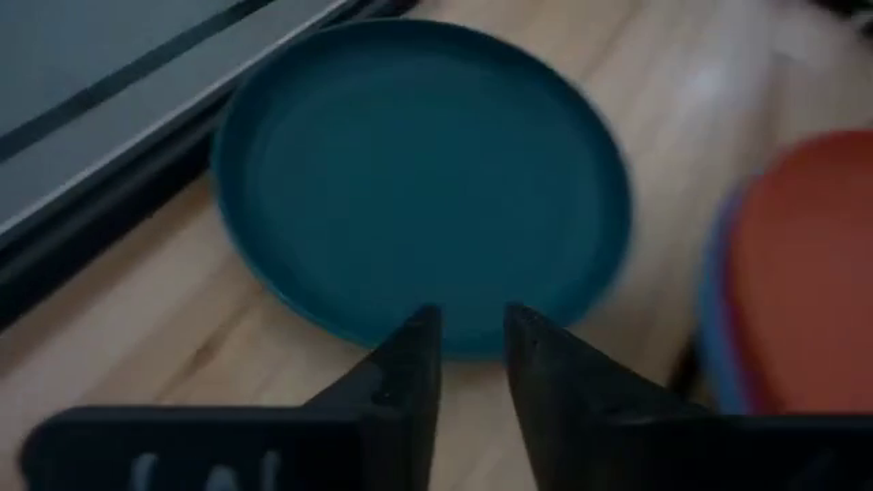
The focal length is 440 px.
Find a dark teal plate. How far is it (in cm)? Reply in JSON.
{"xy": [423, 164], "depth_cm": 21.6}
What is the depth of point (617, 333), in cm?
20.1
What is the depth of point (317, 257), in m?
0.18
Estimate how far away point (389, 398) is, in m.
0.06
